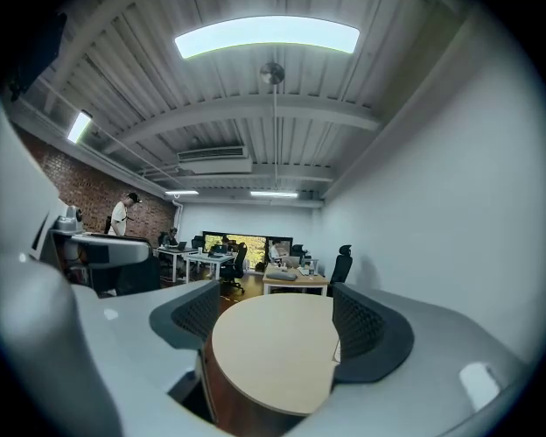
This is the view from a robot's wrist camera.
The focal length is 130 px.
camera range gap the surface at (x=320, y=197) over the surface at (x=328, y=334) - 3.35 m.
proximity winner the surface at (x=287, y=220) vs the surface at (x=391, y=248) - The surface at (x=391, y=248).
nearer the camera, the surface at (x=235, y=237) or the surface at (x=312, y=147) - The surface at (x=312, y=147).
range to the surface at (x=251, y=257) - 4.67 m.
